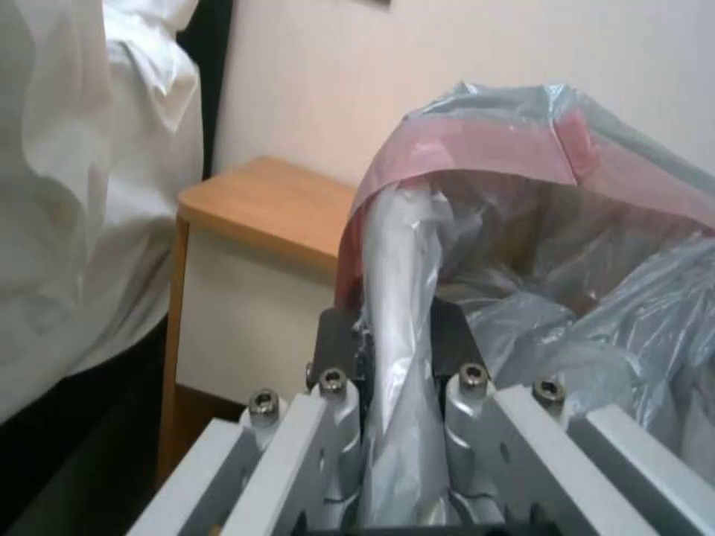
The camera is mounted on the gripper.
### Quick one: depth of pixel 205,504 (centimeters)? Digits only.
7.2

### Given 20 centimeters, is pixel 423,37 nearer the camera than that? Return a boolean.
false

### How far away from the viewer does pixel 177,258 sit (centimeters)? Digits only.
37.4

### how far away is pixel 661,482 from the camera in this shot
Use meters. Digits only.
0.065

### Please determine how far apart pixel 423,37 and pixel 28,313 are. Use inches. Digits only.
22.8

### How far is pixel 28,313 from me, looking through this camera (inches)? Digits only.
8.3

